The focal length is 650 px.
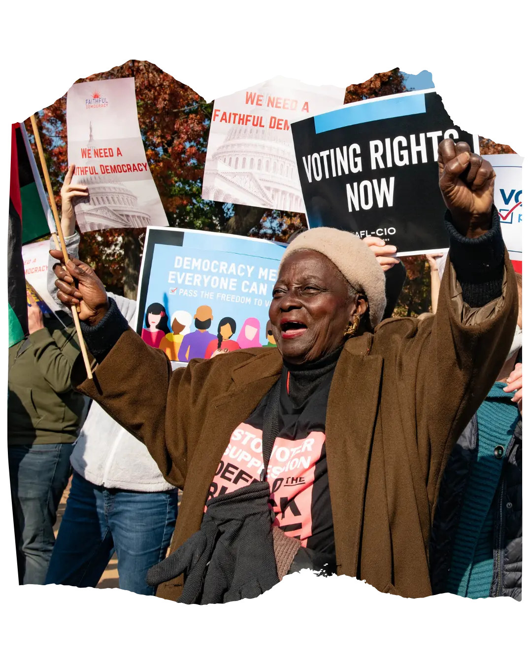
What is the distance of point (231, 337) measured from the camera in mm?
3428

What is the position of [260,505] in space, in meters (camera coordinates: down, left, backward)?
(0.55, 0.02, -2.07)

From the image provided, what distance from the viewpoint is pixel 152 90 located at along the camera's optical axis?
5.66m

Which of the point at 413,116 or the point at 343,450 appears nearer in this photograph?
the point at 343,450

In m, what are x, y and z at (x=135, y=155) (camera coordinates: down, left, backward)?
(-0.90, 0.67, -3.34)

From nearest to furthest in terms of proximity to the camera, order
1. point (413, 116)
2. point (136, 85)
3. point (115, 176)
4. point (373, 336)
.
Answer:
point (373, 336) → point (413, 116) → point (115, 176) → point (136, 85)

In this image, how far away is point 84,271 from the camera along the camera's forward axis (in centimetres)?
246

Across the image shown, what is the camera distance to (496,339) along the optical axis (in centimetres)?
178

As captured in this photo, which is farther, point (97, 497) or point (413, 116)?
point (97, 497)

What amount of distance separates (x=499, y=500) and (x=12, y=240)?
232 centimetres

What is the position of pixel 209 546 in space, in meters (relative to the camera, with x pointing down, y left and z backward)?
(0.66, 0.17, -2.02)

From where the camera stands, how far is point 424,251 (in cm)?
294

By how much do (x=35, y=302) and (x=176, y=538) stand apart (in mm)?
3152

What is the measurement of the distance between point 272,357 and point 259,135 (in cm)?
142

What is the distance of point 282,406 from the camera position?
2330 mm

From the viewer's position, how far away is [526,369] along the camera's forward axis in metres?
2.00

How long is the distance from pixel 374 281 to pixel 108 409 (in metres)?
1.12

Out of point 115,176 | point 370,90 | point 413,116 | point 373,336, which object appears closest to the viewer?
point 373,336

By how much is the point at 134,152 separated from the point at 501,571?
2.61 metres

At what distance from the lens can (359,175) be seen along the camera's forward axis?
9.92 ft

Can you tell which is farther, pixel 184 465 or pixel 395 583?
pixel 184 465

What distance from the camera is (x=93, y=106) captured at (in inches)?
131

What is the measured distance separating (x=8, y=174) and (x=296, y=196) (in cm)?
141
